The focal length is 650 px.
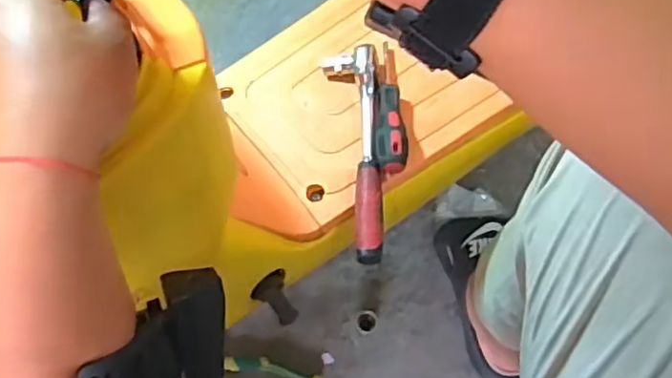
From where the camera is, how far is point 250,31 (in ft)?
3.648

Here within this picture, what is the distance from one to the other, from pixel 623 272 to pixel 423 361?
512 mm

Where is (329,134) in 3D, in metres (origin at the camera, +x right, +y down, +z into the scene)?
(-0.006, -0.061, 0.705)

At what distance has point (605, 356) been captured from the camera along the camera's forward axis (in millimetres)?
421

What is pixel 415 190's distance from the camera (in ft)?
2.341

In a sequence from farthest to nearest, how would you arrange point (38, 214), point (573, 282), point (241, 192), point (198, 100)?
1. point (241, 192)
2. point (573, 282)
3. point (198, 100)
4. point (38, 214)

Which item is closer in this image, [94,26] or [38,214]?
[38,214]

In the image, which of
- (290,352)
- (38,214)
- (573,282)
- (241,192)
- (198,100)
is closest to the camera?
(38,214)

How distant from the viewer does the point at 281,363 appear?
859mm

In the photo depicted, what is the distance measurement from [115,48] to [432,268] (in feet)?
2.188

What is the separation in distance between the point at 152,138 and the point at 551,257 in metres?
0.286

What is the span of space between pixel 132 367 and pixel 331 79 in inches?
18.94

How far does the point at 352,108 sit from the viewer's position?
71.5 cm

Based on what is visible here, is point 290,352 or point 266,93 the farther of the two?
point 290,352

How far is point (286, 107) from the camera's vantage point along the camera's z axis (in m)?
0.719

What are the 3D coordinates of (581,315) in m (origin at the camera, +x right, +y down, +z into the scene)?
(0.167, 0.085, 0.437)

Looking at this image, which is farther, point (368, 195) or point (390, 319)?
point (390, 319)

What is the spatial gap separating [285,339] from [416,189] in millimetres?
294

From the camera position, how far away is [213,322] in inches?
13.82

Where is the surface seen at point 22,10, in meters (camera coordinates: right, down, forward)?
(-0.147, -0.084, 0.305)

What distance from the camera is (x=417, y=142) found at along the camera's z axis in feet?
2.267

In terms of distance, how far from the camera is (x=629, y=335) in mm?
407

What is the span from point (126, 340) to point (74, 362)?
0.029 m
